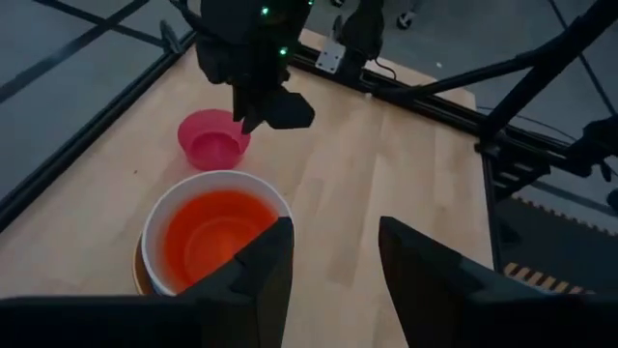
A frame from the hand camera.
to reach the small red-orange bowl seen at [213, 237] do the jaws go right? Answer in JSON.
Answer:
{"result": false}
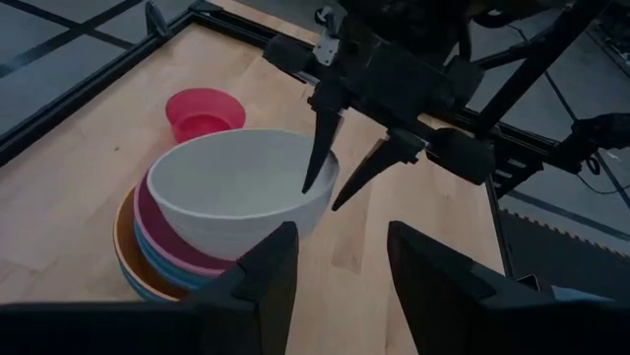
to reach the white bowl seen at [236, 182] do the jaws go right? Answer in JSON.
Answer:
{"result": false}
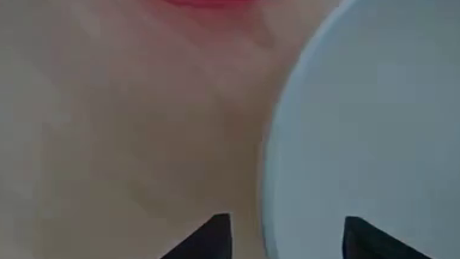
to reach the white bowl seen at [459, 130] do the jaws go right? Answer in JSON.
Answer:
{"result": true}
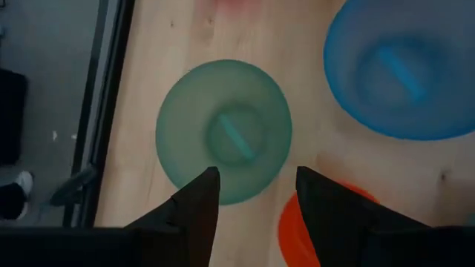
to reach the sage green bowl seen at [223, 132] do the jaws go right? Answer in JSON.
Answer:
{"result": false}
